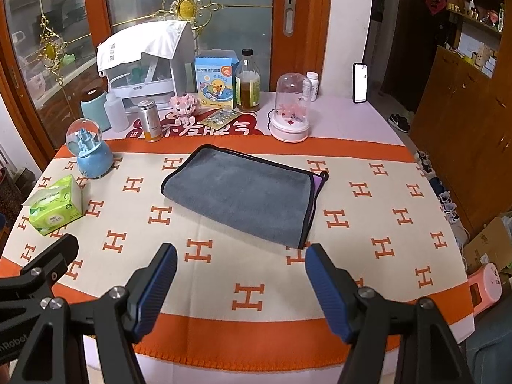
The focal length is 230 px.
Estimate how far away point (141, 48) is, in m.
0.53
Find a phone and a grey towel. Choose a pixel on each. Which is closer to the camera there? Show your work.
Phone: at (360, 69), depth: about 69.7 cm
Grey towel: at (268, 200), depth: about 44.2 cm
Compare the depths: 44.2 < 69.7
Closer to the camera: grey towel
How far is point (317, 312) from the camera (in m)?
0.30
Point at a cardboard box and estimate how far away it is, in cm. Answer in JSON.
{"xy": [216, 66], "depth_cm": 61.1}
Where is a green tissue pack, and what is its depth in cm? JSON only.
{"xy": [55, 205], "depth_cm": 37.4}
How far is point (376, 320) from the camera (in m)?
0.07
